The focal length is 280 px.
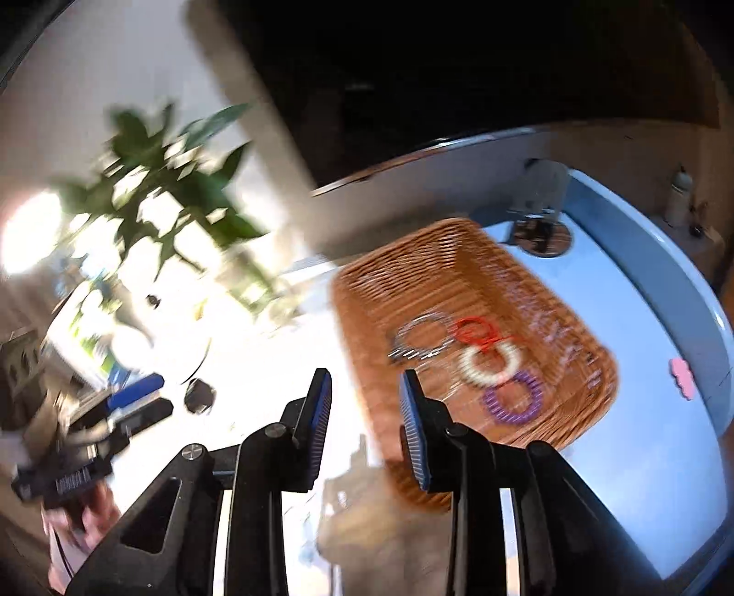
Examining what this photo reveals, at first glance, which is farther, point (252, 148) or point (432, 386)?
point (252, 148)

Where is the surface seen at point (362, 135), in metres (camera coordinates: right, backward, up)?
(-0.004, -0.274, 0.189)

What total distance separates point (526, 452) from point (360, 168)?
316mm

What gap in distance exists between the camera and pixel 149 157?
20.9 centimetres

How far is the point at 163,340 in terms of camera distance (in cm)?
60.8

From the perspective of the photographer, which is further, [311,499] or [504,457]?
[311,499]

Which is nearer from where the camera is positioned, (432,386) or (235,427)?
(432,386)

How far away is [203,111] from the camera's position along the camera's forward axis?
30.7 cm

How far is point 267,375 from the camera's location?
1.232 ft

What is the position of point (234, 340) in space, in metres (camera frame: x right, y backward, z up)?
(-0.237, -0.464, -0.066)

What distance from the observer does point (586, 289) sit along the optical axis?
0.27 m

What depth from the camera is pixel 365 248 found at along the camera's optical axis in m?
0.46

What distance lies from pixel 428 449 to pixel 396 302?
288mm

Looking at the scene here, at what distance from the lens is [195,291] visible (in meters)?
0.55

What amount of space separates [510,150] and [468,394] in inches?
15.19

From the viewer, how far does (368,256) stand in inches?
13.79

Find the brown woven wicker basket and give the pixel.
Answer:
(573, 317)

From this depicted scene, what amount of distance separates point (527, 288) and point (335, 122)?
0.27 m
